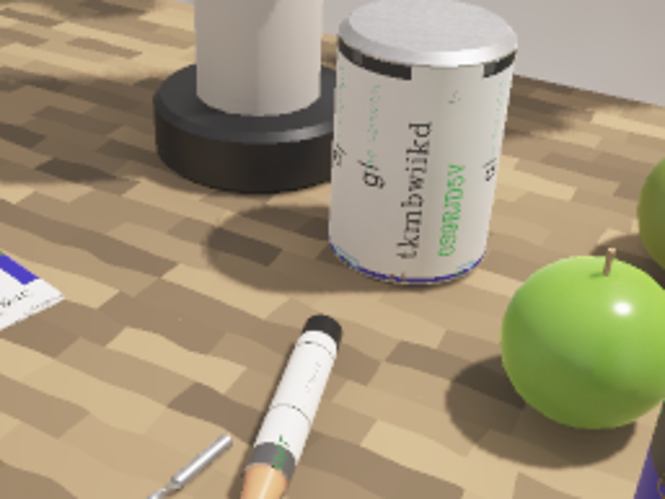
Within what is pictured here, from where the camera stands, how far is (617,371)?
327 millimetres

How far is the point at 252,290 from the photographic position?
0.428 m

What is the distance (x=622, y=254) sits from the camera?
18.40 inches

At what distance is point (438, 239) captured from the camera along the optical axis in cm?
42.0

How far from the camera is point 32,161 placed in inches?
20.58

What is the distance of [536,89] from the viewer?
2.086ft

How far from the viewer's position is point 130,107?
1.927 feet

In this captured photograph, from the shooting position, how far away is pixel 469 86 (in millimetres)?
384
